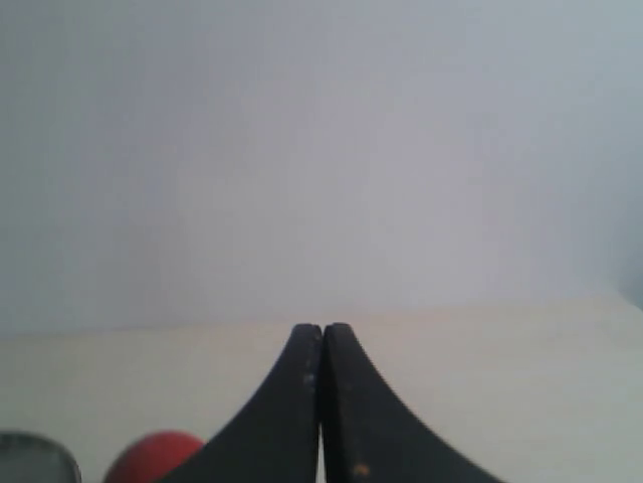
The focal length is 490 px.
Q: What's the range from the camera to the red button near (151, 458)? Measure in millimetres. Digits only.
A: 360
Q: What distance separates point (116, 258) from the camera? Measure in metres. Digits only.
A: 0.723
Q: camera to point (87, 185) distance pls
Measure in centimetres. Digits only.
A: 68.9
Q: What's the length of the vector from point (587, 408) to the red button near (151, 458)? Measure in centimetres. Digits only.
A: 42.4
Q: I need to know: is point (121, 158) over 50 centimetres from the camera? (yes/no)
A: Yes
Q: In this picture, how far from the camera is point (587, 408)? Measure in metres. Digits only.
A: 0.512
